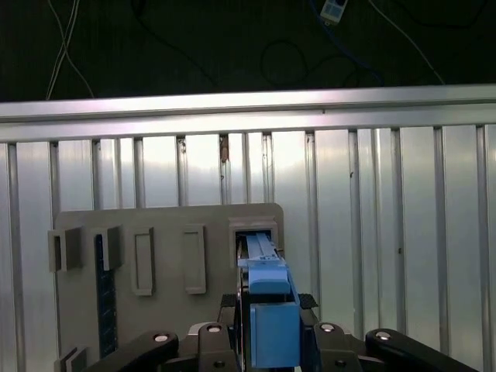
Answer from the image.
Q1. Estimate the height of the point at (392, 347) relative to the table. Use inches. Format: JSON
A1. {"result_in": 7.2}

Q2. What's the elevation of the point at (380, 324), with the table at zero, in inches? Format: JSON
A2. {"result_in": 0.0}

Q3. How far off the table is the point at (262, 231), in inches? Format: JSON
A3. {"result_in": 1.6}

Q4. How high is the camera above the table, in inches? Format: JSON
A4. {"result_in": 11.2}

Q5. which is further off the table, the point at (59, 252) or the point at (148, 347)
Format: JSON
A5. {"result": "point at (148, 347)"}

